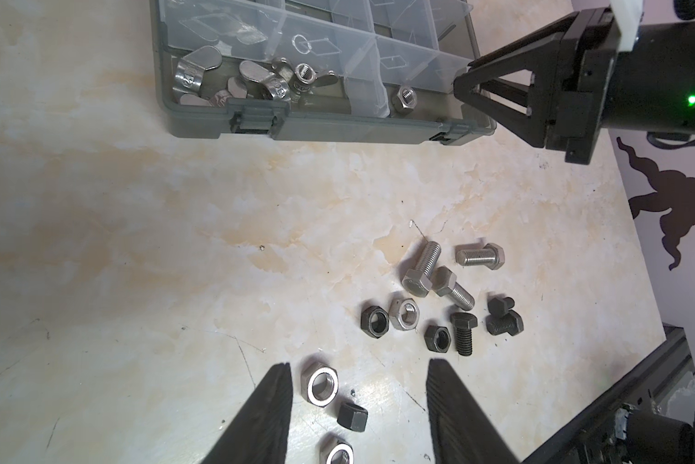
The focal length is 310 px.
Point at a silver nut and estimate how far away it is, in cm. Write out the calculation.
Position in the image: (320, 385)
Edges: (301, 375), (336, 393)
Size in pixels = sqrt((336 - 301)^2 + (393 - 375)^2) = 39 px
Physical size ≈ 2.8 cm
Depth = focal length * physical size / size in pixels = 310 * 2.8 / 39 = 22.3 cm
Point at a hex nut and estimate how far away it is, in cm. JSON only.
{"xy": [436, 334], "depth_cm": 27.2}
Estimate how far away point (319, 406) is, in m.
0.211
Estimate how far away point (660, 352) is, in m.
0.503
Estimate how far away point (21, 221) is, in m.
0.164
